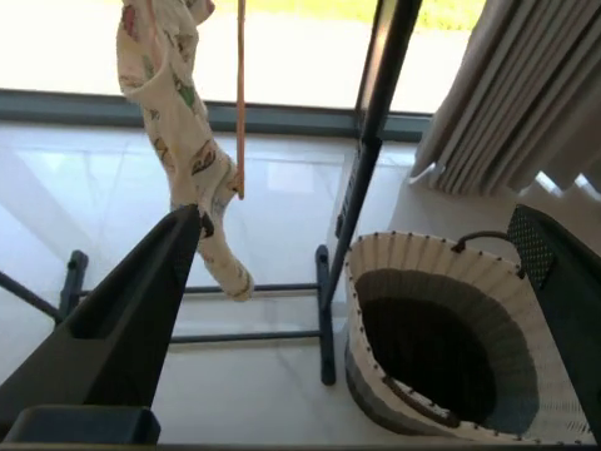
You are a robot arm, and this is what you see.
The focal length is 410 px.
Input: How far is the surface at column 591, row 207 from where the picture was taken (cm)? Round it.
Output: About 145 cm.
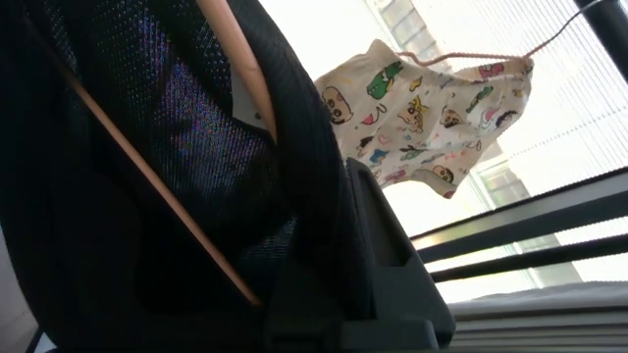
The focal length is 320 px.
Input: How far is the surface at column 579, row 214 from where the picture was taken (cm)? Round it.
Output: About 86 cm.
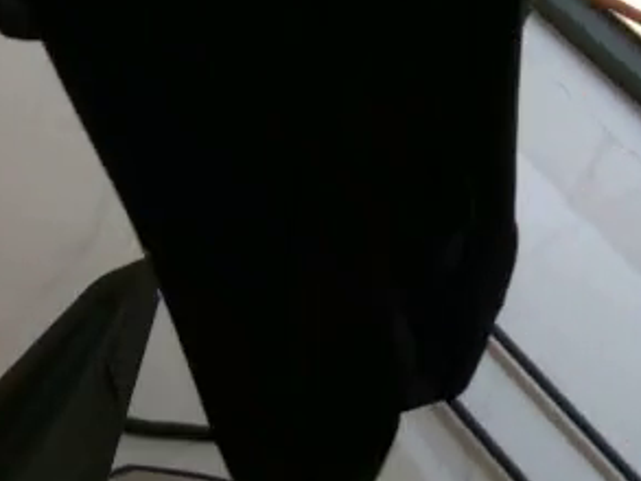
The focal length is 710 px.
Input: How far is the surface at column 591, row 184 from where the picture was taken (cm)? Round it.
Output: About 135 cm.
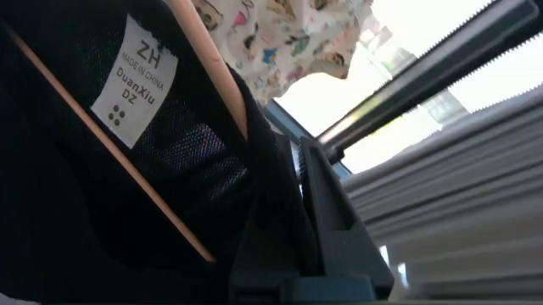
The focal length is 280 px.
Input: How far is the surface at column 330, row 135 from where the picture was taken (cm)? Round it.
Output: About 137 cm.
